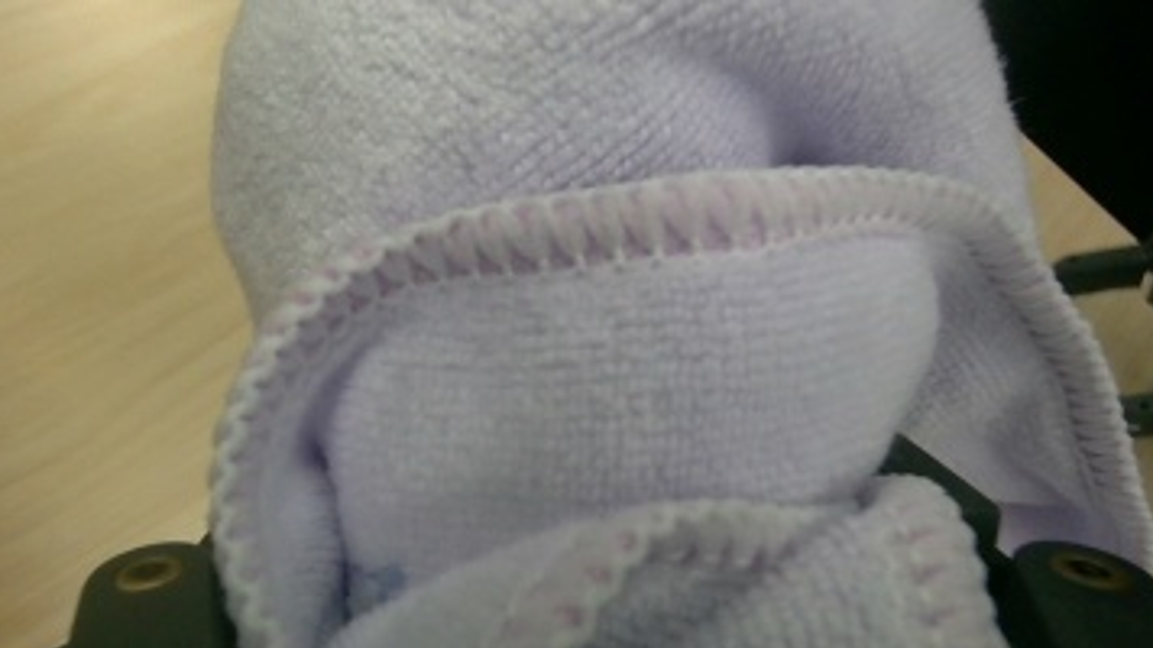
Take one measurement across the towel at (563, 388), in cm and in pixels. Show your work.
Real size ≈ 10.5 cm
Edges: (241, 388), (1112, 388)
Size in the image = 1112 − 241 = 871 px
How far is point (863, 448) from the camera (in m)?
0.074
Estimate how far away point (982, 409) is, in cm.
9.3
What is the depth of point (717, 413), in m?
0.067
